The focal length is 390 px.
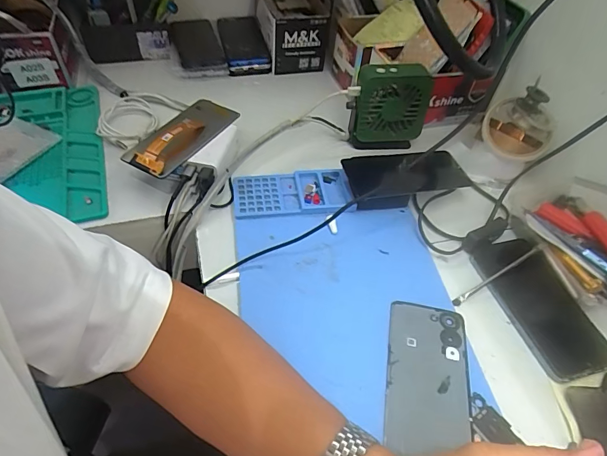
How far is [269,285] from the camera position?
0.41 m

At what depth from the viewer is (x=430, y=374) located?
359 mm

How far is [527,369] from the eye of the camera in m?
0.38

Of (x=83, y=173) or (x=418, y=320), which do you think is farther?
(x=83, y=173)

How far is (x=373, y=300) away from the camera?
405mm

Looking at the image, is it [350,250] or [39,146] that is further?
[39,146]

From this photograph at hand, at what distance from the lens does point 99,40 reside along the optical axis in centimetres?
69.2

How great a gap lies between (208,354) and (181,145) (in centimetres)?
28.1

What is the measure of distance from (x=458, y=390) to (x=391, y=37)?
1.645 feet

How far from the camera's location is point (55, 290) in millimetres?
243

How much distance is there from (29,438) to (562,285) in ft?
1.66

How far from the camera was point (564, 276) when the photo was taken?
1.436 feet

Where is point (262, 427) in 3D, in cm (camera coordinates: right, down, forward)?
(-2.8, 13.7, 26.6)

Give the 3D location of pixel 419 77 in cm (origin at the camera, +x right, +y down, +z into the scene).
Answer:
(14.7, -19.1, 51.2)

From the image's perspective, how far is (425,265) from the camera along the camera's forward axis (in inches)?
17.46

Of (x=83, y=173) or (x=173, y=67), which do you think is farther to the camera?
(x=173, y=67)

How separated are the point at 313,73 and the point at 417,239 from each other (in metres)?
0.39

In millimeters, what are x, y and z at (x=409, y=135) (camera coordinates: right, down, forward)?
(149, -131, 566)

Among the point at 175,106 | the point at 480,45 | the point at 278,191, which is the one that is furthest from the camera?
the point at 175,106

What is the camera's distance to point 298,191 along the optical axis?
0.49m

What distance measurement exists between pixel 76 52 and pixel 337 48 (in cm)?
42.3

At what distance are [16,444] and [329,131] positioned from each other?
479mm

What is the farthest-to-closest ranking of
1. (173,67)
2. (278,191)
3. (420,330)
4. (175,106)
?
(173,67) → (175,106) → (278,191) → (420,330)
